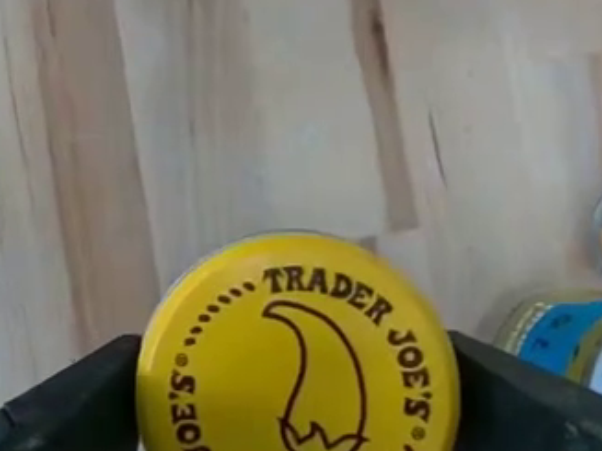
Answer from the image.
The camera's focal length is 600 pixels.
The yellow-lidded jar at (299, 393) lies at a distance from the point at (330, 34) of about 15 centimeters.
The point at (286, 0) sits 20 centimeters from the camera.
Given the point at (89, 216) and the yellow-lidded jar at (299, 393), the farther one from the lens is the point at (89, 216).
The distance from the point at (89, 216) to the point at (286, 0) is 10 centimeters.
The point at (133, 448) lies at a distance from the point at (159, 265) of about 11 centimeters.
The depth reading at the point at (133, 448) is 9 centimeters.
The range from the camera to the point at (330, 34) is 20 centimeters.
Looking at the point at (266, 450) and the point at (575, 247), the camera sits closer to the point at (266, 450).
